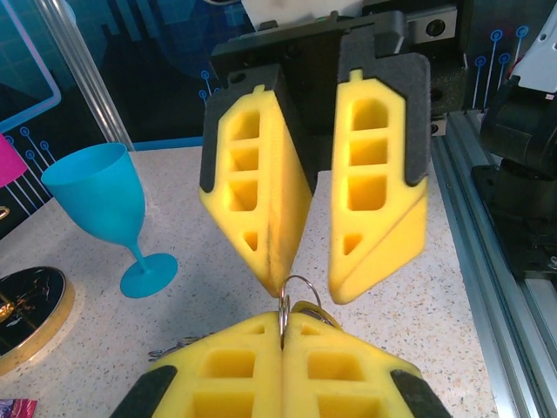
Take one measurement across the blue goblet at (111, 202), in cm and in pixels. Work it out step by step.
Physical span ≈ 18.2 cm
Edge pixels: (75, 152), (169, 282)
Span in pixels = √((169 − 75)² + (282 − 152)²) = 160 px
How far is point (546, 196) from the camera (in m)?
0.344
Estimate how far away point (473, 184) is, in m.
0.456
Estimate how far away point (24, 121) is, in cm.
62.9
